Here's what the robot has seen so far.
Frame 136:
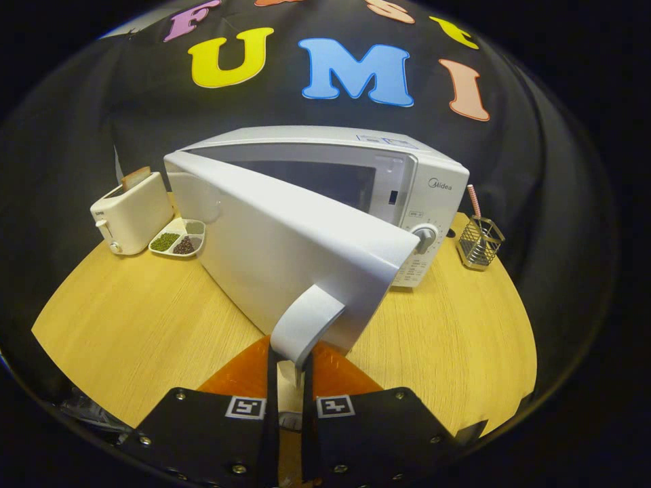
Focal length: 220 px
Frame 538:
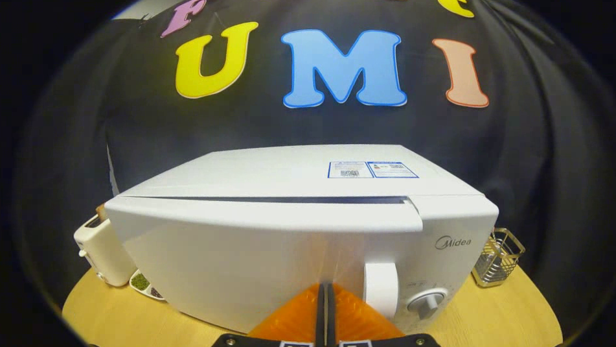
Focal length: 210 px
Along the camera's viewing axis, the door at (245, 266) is 13.7 cm out.
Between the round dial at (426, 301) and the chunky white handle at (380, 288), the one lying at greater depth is the round dial.
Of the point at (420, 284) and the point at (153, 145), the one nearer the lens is the point at (420, 284).
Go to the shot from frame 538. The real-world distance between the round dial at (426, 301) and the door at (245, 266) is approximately 15.7 cm.
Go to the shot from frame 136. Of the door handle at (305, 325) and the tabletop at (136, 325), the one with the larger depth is the tabletop.
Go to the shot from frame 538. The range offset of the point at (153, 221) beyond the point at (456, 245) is 2.7 cm.
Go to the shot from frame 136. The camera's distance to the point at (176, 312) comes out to 28.0 cm.
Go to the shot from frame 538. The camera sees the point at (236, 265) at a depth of 13.9 cm.
